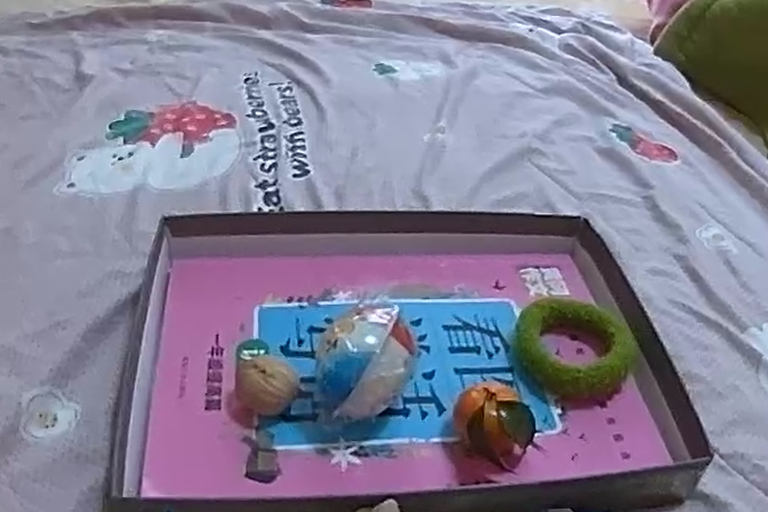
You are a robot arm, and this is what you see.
- Seen from the wrist camera, is moving the shallow box tray seen at x=135, y=425 toward the walnut a move to the right or to the left?
(A) right (B) left
- A
- quick one: does the shallow box tray seen at x=135, y=425 move right or left to get to the orange ball?
(A) left (B) right
- B
- Is the shallow box tray seen at x=135, y=425 to the left or right of the toy egg in the image?
(A) right (B) left
- B
- Hey, quick question: would the orange ball be too wide for the gripper if the fingers open to 3 cm?
(A) No (B) Yes
- B
